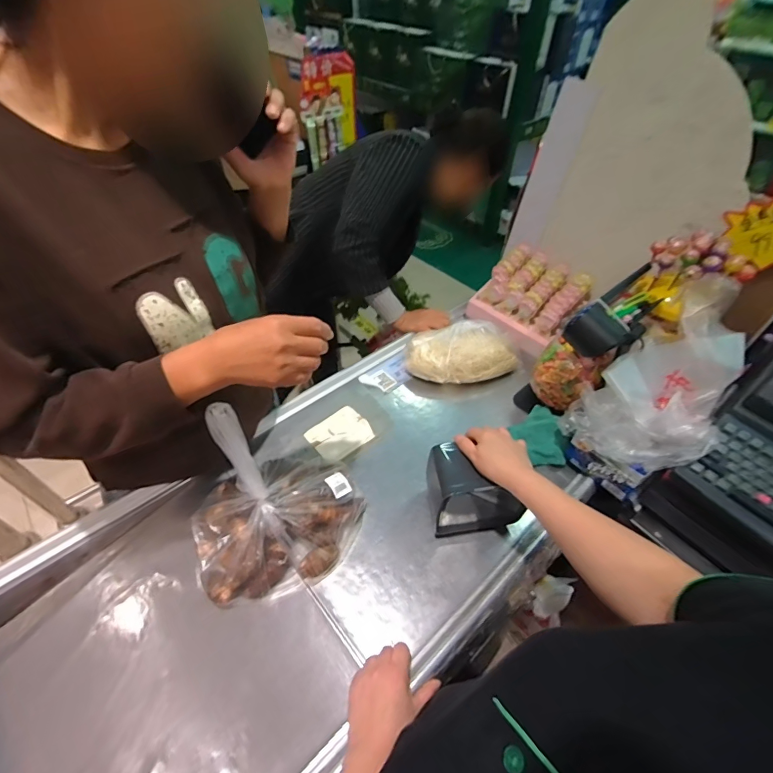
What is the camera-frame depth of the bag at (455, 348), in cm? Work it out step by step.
Edge pixels: (406, 371), (509, 340)
True size across the view: about 24.2 cm
Size in pixels = sqrt((509 - 406)^2 + (371 - 340)^2) = 108 px
Focal length: about 400 px
Depth = focal length * true size / size in pixels = 400 * 24.2 / 108 = 89.6 cm
